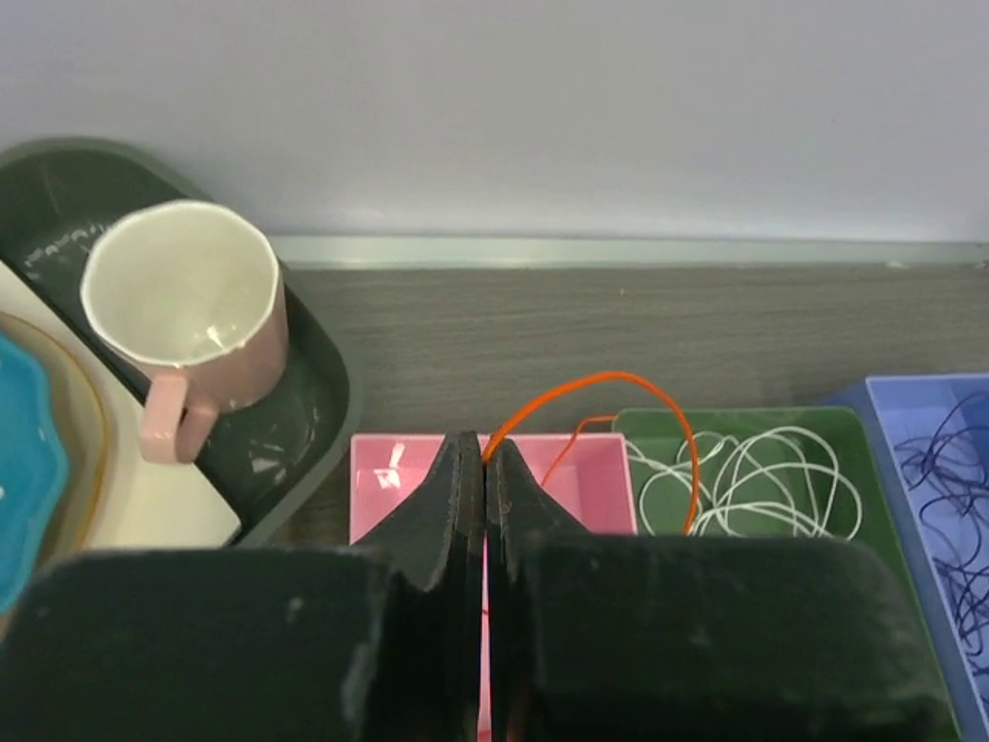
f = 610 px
1. Which side of the image, right or left, is nearer to the blue box at pixel (901, 408)?
Right
2. Going by the picture, should the blue dotted plate at pixel (33, 452) be shifted right or left to make it more off-centre?
Left
